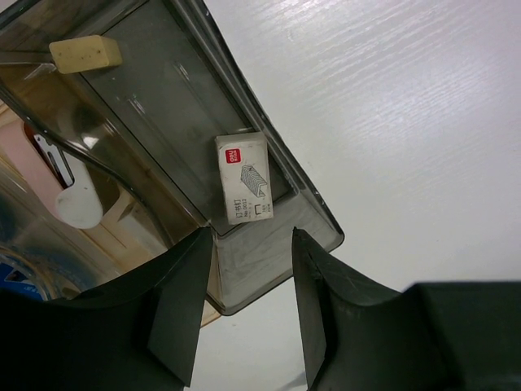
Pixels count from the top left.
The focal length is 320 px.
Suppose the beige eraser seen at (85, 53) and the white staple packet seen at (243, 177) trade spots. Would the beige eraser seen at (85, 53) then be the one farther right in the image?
yes

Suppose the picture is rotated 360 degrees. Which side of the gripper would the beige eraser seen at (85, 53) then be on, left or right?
left

